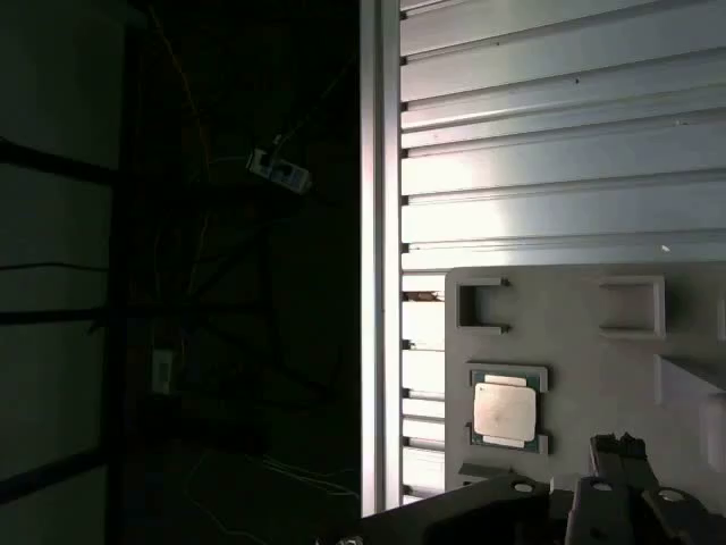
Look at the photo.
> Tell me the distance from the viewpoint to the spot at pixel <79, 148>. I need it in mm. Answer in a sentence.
The spot at pixel <79, 148> appears at a camera distance of 1534 mm.
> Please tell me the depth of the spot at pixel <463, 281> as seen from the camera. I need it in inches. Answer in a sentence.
The spot at pixel <463, 281> has a depth from the camera of 12.4 in.
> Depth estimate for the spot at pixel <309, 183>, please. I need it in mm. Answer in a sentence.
The spot at pixel <309, 183> appears at a camera distance of 1333 mm.
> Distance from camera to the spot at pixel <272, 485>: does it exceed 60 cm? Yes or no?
yes
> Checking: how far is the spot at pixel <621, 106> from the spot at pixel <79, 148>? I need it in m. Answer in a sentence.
The vector from the spot at pixel <621, 106> to the spot at pixel <79, 148> has a length of 1.726 m.
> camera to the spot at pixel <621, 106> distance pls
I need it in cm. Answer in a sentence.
The camera sees the spot at pixel <621, 106> at a depth of 27.6 cm.
